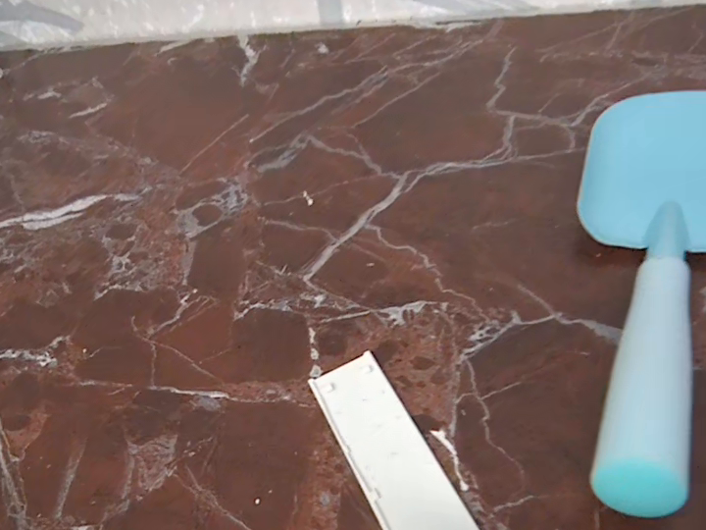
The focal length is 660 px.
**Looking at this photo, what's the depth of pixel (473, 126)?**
0.386 meters

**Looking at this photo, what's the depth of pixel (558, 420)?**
0.256 meters

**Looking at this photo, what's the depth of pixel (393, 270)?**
0.325 meters

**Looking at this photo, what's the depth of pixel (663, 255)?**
0.283 meters

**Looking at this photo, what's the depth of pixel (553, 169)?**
0.350 meters

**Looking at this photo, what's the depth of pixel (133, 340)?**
0.325 meters

